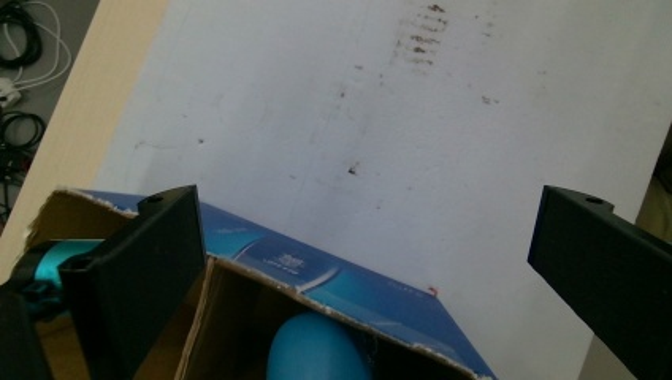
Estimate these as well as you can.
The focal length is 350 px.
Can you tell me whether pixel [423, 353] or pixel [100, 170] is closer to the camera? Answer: pixel [423, 353]
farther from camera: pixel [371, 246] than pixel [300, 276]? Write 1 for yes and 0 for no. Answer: 1
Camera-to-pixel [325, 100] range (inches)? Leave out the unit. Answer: 13.3
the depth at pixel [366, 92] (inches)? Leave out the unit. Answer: 13.2
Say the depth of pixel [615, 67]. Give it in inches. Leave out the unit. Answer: 12.6
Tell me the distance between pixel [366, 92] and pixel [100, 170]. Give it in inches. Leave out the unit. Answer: 11.2
